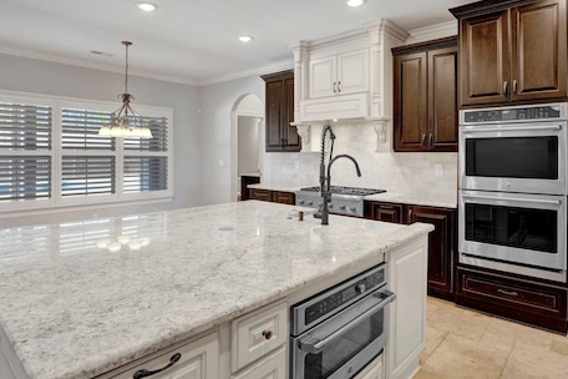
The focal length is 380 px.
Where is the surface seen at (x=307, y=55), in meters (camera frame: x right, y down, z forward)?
(0.28, -1.62, 4.47)

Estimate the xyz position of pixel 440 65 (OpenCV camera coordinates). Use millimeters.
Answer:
(1502, -1198, 3603)

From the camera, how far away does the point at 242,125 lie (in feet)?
28.2

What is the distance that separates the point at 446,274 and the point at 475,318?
0.42 m

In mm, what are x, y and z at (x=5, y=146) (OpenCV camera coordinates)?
(-3558, -556, 4764)

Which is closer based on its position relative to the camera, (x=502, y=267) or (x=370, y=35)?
(x=502, y=267)

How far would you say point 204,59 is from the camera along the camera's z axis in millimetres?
5244

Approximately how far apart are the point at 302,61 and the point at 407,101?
1.37 metres

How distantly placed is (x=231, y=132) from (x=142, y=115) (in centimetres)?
146

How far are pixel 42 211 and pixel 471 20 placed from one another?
18.2 feet

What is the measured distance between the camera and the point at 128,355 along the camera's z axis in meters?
0.86

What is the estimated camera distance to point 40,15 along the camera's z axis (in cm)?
356

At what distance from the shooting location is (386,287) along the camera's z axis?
6.24 feet

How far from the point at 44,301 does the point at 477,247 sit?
3102 mm

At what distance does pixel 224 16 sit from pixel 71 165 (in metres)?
3.34

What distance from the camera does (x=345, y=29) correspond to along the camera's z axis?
3960mm

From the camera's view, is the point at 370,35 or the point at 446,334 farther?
the point at 370,35

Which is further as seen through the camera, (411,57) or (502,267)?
(411,57)

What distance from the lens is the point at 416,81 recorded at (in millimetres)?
3790

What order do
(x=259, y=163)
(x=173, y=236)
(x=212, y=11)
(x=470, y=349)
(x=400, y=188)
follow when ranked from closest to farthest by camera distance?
(x=173, y=236) → (x=470, y=349) → (x=212, y=11) → (x=400, y=188) → (x=259, y=163)

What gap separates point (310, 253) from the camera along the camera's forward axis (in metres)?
1.67

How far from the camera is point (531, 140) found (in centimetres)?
288

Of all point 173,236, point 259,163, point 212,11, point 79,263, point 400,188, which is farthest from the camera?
point 259,163
